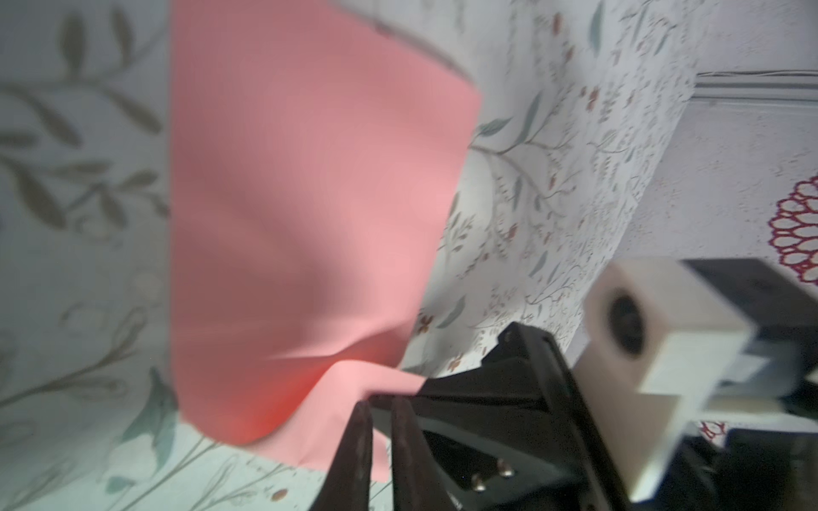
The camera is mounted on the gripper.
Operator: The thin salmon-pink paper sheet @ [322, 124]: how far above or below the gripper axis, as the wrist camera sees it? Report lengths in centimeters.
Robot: up by 8.2 centimeters
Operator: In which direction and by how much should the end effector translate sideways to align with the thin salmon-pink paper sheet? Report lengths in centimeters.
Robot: left by 1.6 centimeters
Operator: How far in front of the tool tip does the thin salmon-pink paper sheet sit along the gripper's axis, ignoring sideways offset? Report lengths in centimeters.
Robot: 2.3 centimeters
